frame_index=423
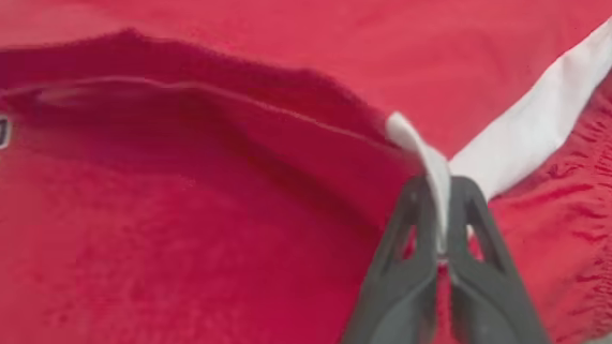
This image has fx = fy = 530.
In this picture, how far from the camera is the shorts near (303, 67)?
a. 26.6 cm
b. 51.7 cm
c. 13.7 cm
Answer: c
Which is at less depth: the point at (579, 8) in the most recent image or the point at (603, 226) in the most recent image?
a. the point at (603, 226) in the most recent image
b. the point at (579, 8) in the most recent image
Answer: a
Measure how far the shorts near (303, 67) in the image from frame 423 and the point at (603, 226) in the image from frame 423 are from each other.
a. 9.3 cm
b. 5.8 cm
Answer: a
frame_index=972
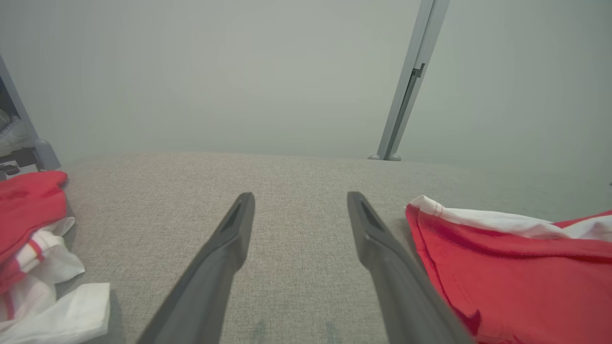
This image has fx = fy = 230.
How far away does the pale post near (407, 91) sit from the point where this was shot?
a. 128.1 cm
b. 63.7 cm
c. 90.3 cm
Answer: b
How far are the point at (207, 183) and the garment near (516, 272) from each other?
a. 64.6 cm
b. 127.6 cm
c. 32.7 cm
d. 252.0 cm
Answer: c
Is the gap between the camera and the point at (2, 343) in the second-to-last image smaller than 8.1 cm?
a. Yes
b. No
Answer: b
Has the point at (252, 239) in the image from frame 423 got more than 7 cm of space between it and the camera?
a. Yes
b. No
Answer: a
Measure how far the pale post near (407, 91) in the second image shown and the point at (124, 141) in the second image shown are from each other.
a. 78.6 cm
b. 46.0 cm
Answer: a
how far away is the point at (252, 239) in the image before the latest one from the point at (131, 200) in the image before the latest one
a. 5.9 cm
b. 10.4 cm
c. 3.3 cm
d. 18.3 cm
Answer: c
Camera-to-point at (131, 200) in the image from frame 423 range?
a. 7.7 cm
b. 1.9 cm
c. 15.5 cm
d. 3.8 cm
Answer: c
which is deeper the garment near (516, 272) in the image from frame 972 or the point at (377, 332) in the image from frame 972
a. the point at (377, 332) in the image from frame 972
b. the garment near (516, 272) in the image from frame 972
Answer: b
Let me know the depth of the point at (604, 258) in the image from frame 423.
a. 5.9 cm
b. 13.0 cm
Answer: b
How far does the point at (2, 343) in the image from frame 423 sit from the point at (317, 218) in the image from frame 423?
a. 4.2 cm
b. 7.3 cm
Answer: b
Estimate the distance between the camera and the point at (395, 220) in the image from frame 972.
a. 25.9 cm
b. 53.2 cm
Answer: a
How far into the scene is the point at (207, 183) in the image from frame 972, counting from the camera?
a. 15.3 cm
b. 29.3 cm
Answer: b
